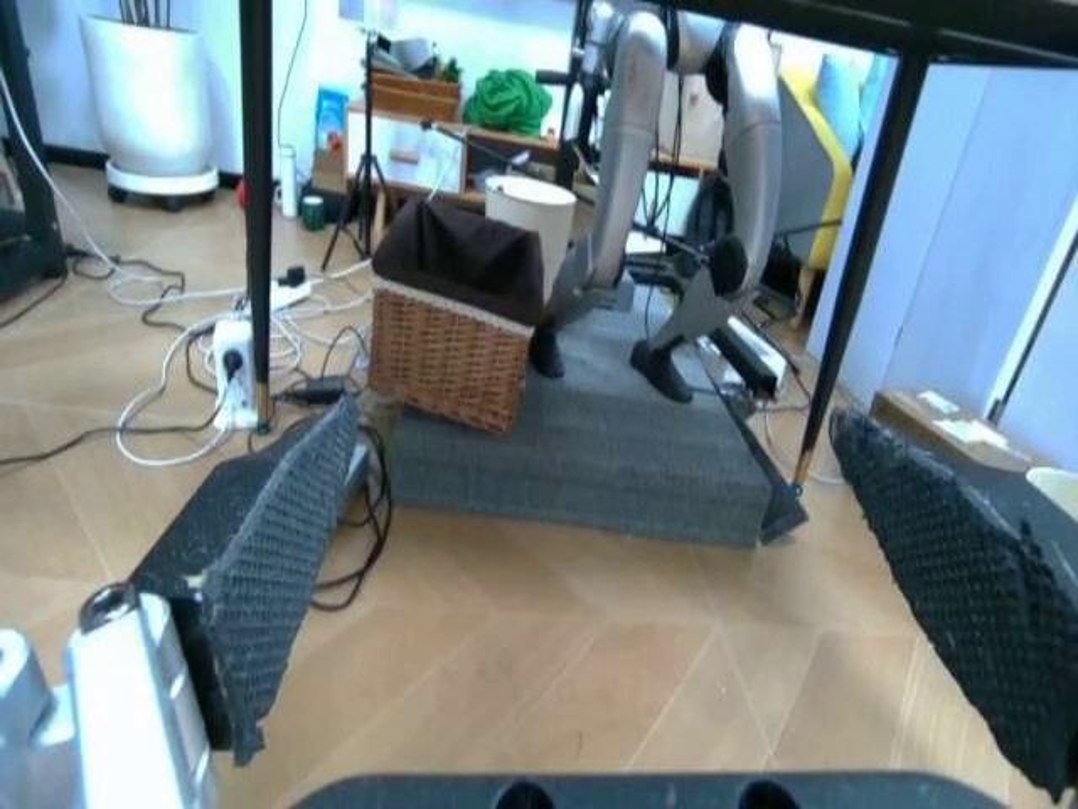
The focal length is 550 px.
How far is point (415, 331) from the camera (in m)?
1.019
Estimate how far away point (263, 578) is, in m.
0.085
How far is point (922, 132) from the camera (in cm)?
158.3
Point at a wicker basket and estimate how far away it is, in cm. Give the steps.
Location: (447, 358)
Opposite edges: (374, 335), (520, 382)
Span in pixels = sqrt((520 - 374)**2 + (382 - 335)**2) = 153 px
Physical span ~ 28.2 cm
Distance from the camera = focal length * physical span / span in pixels = 550 * 28.2 / 153 = 101.4 cm
